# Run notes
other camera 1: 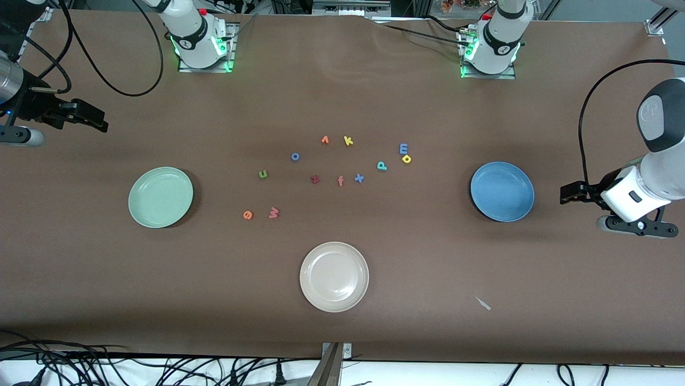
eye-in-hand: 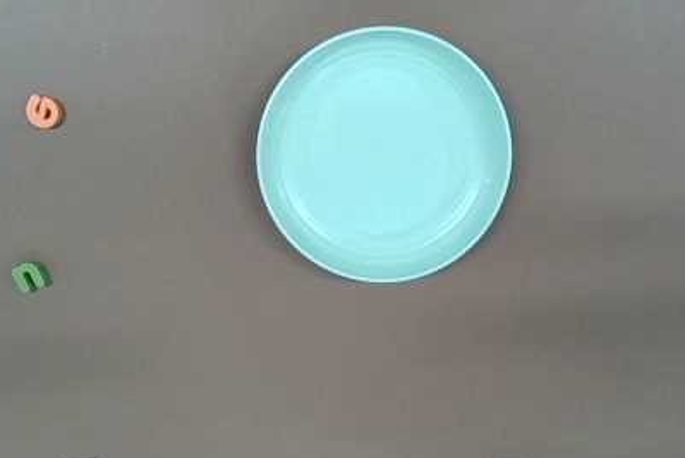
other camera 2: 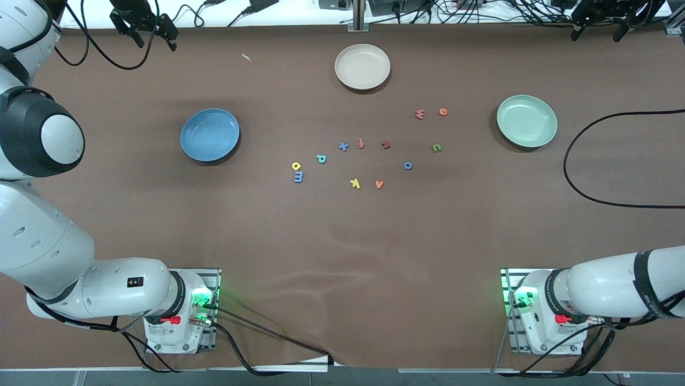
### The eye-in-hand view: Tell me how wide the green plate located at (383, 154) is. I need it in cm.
19.9 cm

